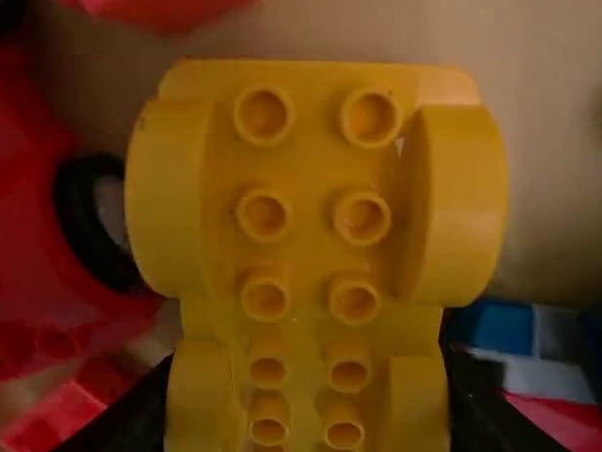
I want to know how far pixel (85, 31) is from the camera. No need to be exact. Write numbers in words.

seventy-nine millimetres

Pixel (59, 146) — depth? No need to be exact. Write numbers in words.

seventy-one millimetres

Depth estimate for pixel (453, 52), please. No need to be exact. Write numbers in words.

seventy-nine millimetres

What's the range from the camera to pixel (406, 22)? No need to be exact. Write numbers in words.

seventy-seven millimetres

